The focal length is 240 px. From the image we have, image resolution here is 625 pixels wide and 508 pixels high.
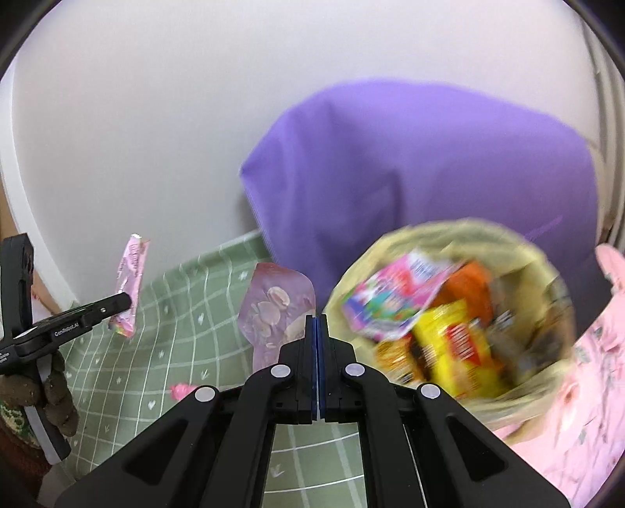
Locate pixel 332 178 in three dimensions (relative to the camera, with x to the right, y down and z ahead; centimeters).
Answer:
(2.5, -10.9, 30.5)

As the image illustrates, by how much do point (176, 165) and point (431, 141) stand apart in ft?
1.236

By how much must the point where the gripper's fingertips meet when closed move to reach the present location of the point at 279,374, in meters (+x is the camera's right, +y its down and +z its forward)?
(-0.013, 0.002, -0.052)

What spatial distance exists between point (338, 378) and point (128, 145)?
437 mm

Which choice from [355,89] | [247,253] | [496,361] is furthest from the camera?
[247,253]

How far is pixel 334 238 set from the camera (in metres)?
0.332

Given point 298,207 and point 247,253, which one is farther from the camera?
point 247,253

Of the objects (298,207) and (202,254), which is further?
(202,254)

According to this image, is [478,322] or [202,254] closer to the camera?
[478,322]

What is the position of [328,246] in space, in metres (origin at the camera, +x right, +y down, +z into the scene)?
(0.021, -0.022, 0.339)

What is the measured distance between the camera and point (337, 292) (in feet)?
0.676

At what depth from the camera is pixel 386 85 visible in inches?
11.24

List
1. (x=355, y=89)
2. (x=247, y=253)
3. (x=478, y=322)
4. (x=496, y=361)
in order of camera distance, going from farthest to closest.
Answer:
(x=247, y=253), (x=355, y=89), (x=478, y=322), (x=496, y=361)

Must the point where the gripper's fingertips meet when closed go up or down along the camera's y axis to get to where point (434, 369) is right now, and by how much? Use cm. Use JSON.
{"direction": "down", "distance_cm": 5.3}

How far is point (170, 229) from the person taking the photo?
371 mm

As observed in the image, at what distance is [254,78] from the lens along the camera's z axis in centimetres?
27.5

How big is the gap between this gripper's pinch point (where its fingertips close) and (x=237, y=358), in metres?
0.223

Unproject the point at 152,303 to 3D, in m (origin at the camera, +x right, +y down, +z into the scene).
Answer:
(-0.325, 0.085, 0.406)

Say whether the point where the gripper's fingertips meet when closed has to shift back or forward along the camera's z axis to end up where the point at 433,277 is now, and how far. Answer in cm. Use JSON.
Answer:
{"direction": "forward", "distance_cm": 8.1}

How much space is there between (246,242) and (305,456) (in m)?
0.312

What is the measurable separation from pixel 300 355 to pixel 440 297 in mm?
175

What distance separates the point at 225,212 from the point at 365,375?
366mm

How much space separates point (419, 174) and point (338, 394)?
27.7cm

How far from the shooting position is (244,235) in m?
0.379

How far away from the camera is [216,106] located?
28.6cm

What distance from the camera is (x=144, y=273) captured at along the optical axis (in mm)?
399

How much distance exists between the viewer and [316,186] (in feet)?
1.022
